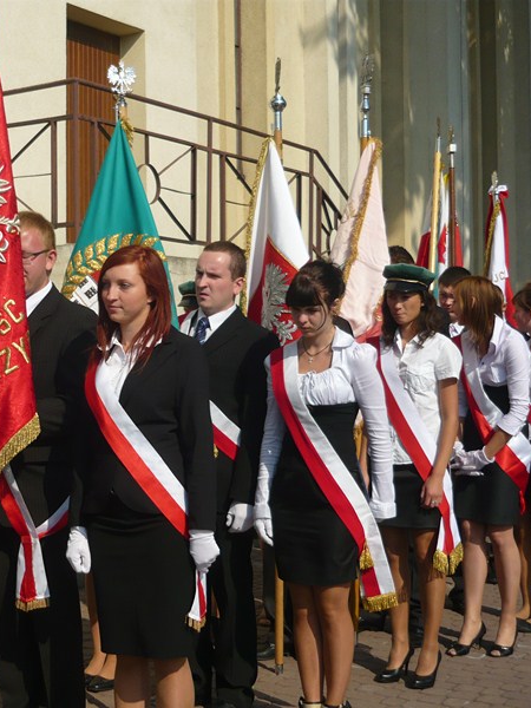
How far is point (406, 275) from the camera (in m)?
4.965
